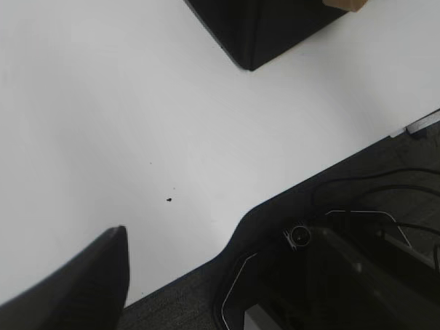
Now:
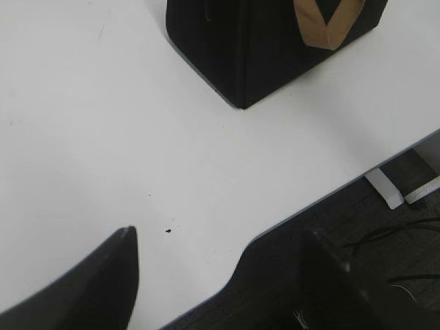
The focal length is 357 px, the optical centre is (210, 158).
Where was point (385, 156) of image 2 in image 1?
[389, 132]
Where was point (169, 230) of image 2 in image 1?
[169, 199]
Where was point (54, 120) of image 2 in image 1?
[51, 74]
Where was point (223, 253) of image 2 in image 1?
[220, 223]
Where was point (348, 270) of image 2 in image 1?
on the gripper
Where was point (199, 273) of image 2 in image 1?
[197, 241]
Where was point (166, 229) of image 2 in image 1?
[167, 198]
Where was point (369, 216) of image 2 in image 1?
hidden
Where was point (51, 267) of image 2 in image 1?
[59, 230]
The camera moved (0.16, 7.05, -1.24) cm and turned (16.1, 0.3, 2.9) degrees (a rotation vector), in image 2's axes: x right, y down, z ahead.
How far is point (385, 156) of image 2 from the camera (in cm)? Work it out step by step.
Same point in image 1: (389, 132)
Lens distortion: small
Without the rotation = (389, 132) rotated by (-16.1, -0.3, -2.9) degrees = (390, 224)
Parallax in y = 224 - 156 = 68 px
Pixels from centre = 224 - 158 = 66 px
Depth = (focal length × move down - pixels from centre × move ahead) / parallax = (357 × 7.05 - 66 × (-1.24)) / 68 = (2516.85 - (-81.84)) / 68 = 2598.69 / 68 = 38.2 cm
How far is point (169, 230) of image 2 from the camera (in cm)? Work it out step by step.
Same point in image 1: (169, 199)
Lens distortion: small
Without the rotation = (169, 199) rotated by (-16.1, -0.3, -2.9) degrees = (169, 309)
Parallax in y = 309 - 230 = 79 px
Pixels from centre = 309 - 158 = 151 px
Depth = (focal length × move down - pixels from centre × move ahead) / parallax = (357 × 7.05 - 151 × (-1.24)) / 79 = (2516.85 - (-187.24)) / 79 = 2704.09 / 79 = 34.2 cm
